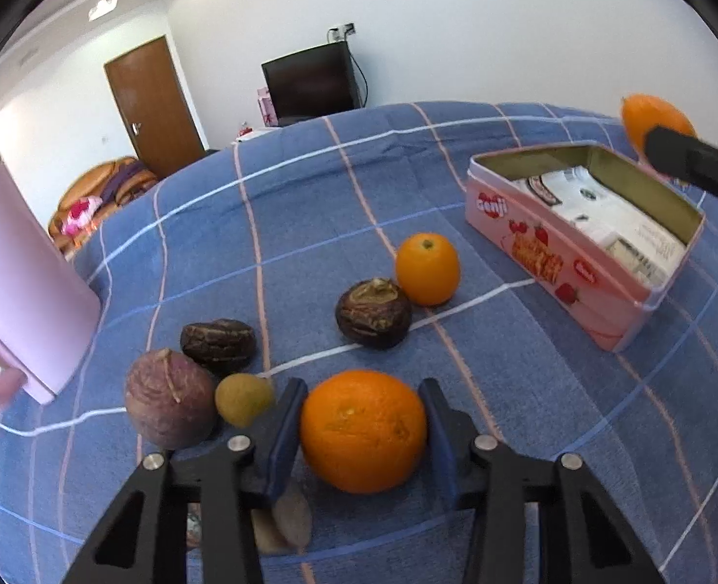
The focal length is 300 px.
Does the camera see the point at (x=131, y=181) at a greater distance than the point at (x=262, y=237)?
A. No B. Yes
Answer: B. Yes
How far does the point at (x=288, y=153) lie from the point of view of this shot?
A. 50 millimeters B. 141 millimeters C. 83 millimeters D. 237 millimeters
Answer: D. 237 millimeters
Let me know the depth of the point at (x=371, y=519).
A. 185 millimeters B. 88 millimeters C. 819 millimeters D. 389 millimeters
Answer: B. 88 millimeters
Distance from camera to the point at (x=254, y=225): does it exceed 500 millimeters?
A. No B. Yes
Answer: A. No
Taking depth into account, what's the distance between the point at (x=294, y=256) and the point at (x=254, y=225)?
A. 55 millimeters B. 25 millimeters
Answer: A. 55 millimeters
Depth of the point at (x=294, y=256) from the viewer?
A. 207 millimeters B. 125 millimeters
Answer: A. 207 millimeters
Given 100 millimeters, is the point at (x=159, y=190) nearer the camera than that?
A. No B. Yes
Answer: A. No
